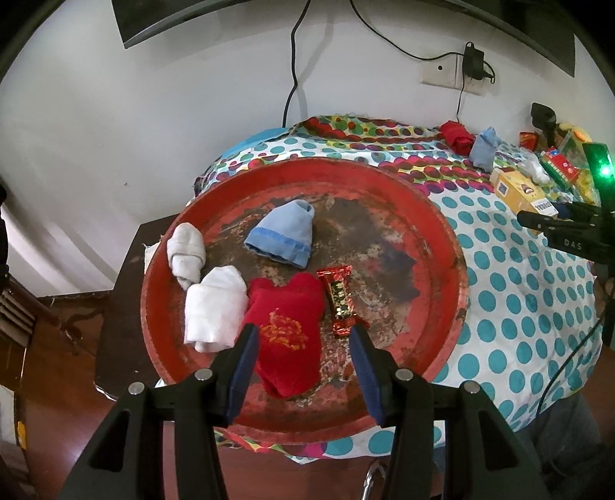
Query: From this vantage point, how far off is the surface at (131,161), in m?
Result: The surface at (131,161) lies at roughly 0.423 meters from the camera.
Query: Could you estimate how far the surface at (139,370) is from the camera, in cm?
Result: The estimated depth of the surface at (139,370) from the camera is 33.2 centimeters.
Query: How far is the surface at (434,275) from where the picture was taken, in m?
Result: The surface at (434,275) has a depth from the camera of 0.213 meters.
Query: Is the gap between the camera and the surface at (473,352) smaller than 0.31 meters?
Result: yes
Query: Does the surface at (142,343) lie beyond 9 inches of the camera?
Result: yes
